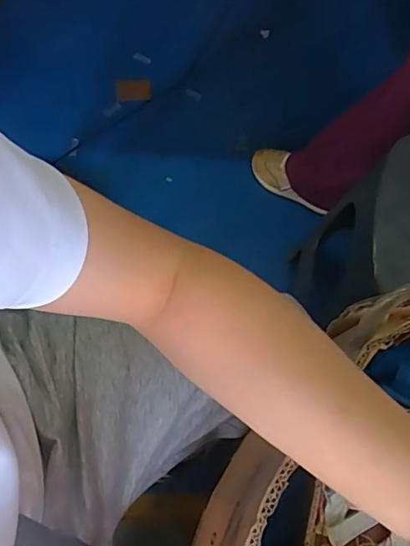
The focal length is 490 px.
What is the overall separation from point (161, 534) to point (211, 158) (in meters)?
0.85

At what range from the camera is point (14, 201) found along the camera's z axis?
0.21m

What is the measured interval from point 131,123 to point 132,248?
1045 mm

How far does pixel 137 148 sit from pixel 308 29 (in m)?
0.99

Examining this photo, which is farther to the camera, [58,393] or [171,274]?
[58,393]

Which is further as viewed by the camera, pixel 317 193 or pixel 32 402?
pixel 317 193

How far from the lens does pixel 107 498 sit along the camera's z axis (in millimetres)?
474

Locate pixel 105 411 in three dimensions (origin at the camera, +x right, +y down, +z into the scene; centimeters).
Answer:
(-10.1, 14.0, 48.1)

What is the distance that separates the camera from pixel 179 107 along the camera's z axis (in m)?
1.24

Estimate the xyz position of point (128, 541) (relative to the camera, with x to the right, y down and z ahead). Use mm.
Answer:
(-148, 521, 899)

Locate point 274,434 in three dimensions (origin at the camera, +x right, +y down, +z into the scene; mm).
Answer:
(42, 98, 291)

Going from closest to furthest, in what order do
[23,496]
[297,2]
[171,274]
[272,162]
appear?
[171,274], [23,496], [272,162], [297,2]

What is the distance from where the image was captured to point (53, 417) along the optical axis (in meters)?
0.43

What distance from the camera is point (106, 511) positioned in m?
0.47

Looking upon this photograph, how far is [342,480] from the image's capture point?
0.27 m

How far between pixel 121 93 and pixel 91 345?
953 mm

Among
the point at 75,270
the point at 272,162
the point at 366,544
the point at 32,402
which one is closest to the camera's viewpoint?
the point at 75,270

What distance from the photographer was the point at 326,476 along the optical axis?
272mm

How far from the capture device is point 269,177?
120.7 cm

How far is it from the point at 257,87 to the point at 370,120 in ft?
4.00

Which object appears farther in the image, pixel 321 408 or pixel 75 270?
pixel 321 408

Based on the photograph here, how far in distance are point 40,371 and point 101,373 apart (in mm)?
60

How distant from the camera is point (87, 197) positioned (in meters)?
0.28
